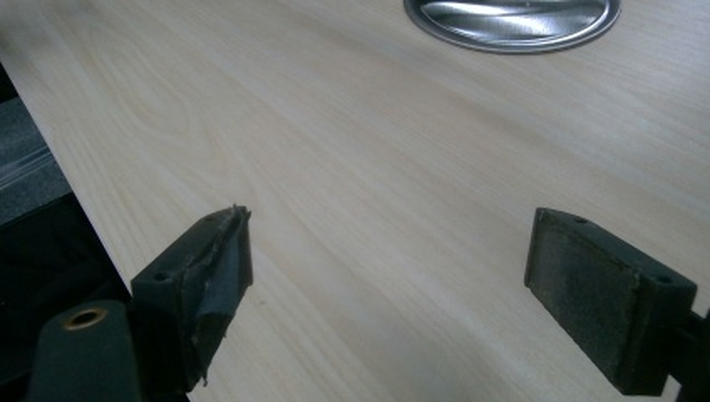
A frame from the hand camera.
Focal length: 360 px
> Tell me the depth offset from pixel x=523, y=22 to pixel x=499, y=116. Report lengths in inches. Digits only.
-1.7
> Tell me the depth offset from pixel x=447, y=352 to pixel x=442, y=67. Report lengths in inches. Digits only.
3.6
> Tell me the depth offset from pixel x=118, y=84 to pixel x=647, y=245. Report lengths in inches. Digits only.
-3.8
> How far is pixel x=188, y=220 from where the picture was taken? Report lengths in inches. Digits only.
6.9
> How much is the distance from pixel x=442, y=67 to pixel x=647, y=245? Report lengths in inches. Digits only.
5.6
